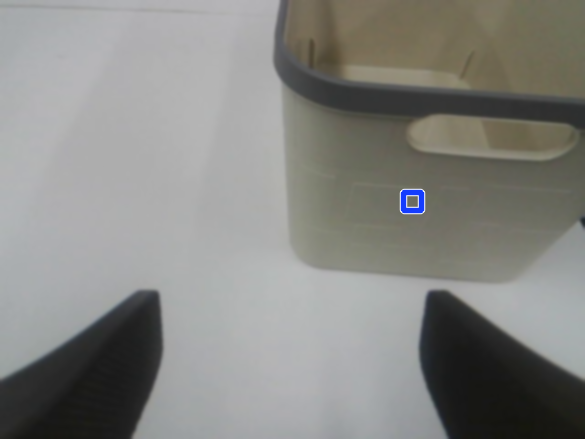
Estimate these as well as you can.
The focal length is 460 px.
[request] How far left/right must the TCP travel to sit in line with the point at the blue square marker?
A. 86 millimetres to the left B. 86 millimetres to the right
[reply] B
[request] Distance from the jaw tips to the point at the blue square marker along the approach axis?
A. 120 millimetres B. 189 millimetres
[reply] B
